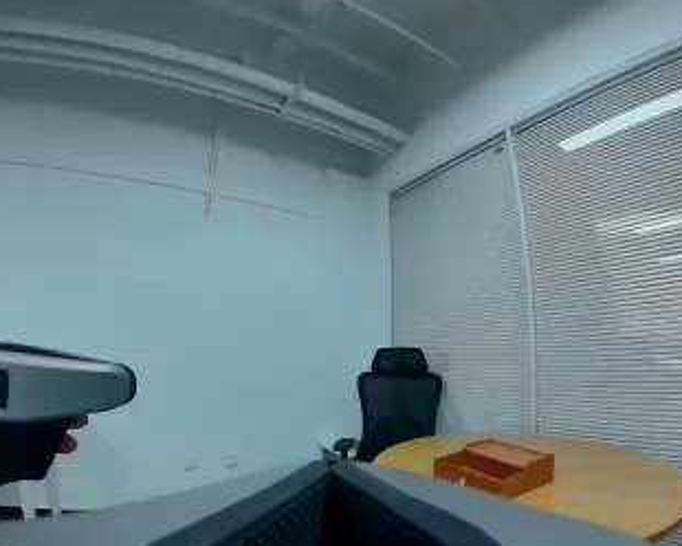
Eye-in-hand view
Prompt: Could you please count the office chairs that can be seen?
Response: One office chair

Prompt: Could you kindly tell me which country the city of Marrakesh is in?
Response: Morocco

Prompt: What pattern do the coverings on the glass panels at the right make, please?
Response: Thin horizontal stripes

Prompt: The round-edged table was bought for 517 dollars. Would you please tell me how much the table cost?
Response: The table cost 517 dollars.

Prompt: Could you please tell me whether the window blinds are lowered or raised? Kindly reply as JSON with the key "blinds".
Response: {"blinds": "lowered"}

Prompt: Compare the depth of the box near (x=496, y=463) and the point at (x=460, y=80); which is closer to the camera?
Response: The box near (x=496, y=463).

